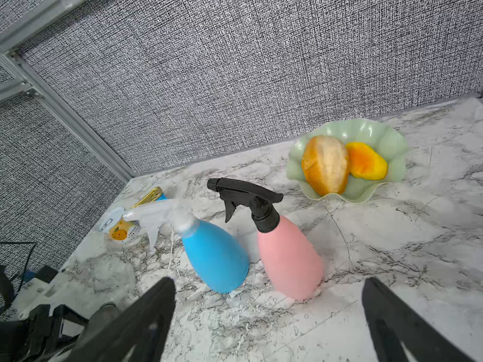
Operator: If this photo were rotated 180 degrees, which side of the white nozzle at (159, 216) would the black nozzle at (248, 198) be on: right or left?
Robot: Left.
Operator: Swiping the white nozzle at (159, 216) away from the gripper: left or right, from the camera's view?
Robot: Left.
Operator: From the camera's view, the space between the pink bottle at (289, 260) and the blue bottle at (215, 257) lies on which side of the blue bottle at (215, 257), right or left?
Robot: Right.
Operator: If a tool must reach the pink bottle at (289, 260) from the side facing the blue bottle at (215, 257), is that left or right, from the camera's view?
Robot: Left.
